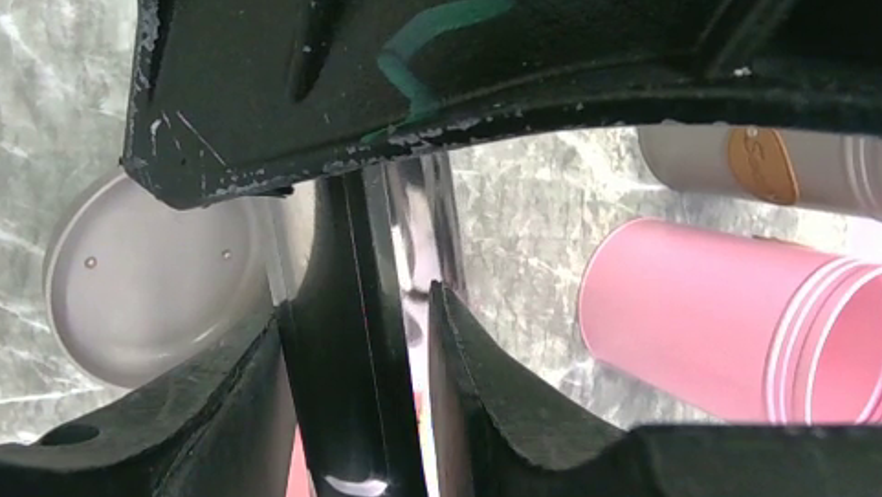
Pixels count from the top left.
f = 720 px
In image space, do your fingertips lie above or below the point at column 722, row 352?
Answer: above
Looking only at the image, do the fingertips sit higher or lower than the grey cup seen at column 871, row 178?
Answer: lower
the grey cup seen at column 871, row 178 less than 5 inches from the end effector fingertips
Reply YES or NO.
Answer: NO
